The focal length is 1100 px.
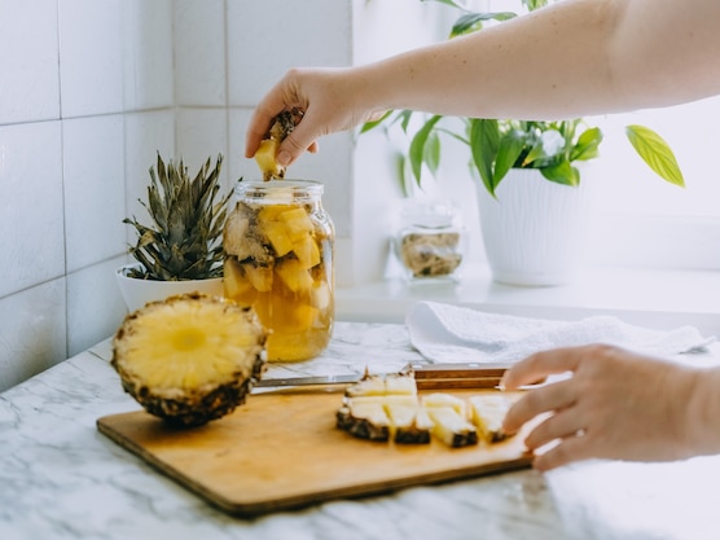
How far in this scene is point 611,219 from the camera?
78.1 inches

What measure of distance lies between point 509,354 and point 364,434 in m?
0.40

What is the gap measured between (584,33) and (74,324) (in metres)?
0.72

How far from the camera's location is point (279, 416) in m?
1.07

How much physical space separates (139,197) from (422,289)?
1.55 ft

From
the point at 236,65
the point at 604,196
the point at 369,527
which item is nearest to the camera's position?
the point at 369,527

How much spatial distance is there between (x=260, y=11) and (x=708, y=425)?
1.04m

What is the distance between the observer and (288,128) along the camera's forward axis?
4.24ft

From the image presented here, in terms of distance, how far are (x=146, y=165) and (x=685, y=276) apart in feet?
3.06

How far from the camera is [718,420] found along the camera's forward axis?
838mm

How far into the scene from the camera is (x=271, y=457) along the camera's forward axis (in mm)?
953

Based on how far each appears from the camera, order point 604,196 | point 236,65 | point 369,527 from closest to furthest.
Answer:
point 369,527 → point 236,65 → point 604,196

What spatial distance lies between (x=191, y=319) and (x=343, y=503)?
243 mm

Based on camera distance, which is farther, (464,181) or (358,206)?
(464,181)

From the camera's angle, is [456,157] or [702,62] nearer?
[702,62]

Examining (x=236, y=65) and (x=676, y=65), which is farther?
(x=236, y=65)

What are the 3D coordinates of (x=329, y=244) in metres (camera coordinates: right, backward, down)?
(-0.04, -1.32, -0.03)

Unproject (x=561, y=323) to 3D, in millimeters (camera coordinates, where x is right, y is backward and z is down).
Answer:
(268, -1462, 71)

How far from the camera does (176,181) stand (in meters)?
1.33

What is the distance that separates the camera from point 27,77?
125cm

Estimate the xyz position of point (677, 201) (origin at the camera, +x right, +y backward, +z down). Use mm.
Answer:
(569, -1967, -123)

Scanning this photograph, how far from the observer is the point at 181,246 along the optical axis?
53.1 inches

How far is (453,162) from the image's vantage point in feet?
6.57
